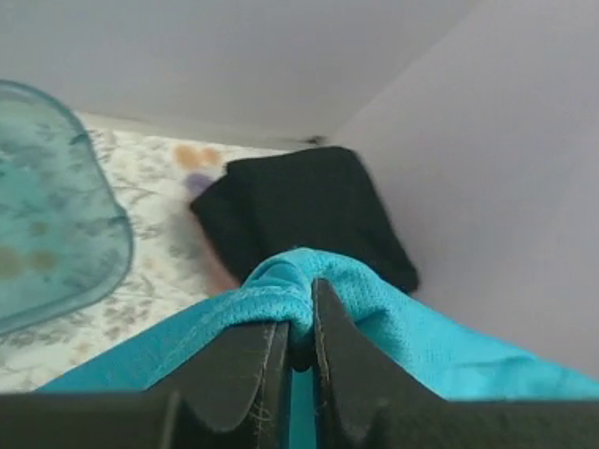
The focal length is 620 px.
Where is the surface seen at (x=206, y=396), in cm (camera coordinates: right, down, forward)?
(-1.2, 2.1, 7.8)

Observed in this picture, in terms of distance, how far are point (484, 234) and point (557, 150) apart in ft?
0.466

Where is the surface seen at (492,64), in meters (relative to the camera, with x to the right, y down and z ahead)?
(0.253, -0.210, 0.805)

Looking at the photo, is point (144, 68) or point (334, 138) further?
point (334, 138)

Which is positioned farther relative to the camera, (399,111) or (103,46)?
(399,111)

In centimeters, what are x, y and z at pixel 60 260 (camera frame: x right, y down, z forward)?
(-25.1, 3.7, 65.2)

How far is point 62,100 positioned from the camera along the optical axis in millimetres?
741

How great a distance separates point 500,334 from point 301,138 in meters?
0.431

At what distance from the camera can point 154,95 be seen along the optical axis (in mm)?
788

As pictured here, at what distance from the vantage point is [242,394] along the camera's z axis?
79mm

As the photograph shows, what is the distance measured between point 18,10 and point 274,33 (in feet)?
0.939

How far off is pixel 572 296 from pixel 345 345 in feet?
2.315

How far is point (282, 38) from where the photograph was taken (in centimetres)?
76.2

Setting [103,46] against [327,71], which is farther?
[327,71]

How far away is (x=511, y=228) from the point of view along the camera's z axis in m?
0.785

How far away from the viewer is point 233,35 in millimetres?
729

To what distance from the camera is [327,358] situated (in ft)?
0.303

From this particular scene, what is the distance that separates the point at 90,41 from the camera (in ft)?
2.196

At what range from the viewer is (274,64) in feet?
2.632

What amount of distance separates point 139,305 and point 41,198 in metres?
0.158

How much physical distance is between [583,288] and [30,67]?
67.5 cm

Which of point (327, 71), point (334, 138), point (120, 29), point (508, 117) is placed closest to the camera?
point (120, 29)

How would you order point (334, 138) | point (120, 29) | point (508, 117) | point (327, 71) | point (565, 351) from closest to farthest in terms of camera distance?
point (120, 29) → point (565, 351) → point (508, 117) → point (327, 71) → point (334, 138)
